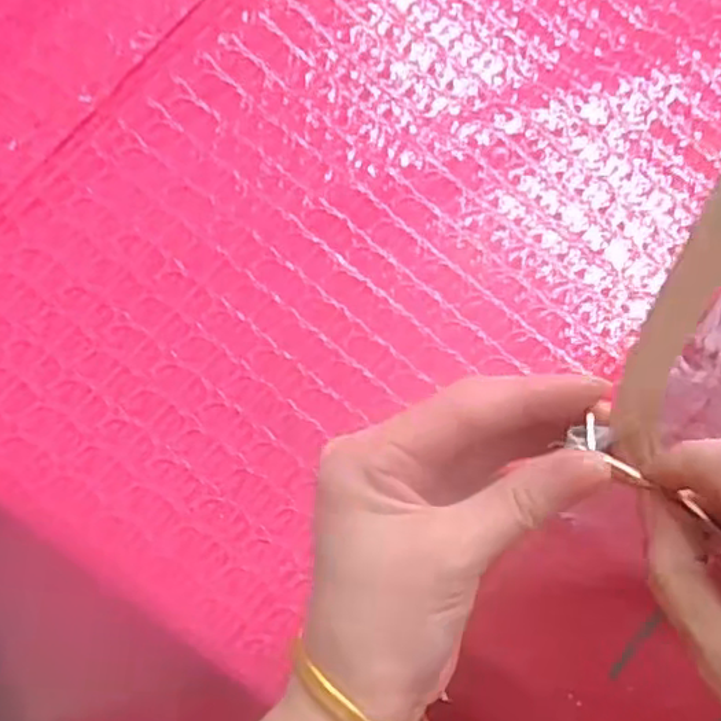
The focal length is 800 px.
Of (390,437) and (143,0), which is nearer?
(390,437)

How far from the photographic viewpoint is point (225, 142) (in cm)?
41.5

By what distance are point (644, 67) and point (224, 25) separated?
0.20 metres

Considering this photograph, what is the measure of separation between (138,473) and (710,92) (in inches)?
13.04

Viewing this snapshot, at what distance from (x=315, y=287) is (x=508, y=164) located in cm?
11.2

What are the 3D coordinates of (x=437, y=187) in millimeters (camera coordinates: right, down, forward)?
(40, -76, 405)

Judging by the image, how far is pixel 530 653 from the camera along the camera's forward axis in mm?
301

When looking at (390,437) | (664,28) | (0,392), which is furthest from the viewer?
(664,28)

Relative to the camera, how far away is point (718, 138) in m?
0.41

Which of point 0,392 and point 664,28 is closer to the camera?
point 0,392

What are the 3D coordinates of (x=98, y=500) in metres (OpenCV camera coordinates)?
(-0.108, 0.063, 0.356)

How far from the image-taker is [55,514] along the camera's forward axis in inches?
14.01

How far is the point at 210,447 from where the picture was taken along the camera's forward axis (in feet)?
1.19

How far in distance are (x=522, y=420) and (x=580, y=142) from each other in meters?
0.23

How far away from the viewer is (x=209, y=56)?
1.403ft

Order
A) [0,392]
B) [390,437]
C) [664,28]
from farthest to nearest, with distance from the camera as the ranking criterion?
[664,28] > [0,392] > [390,437]

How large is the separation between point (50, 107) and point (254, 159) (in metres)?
0.09

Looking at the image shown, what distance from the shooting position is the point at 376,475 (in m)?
0.22

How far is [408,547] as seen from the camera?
21.6 centimetres

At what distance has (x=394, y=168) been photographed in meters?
0.41

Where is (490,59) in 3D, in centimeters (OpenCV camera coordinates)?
(6.8, -14.1, 43.2)

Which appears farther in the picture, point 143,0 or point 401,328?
point 143,0

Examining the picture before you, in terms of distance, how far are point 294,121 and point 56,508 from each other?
207 mm
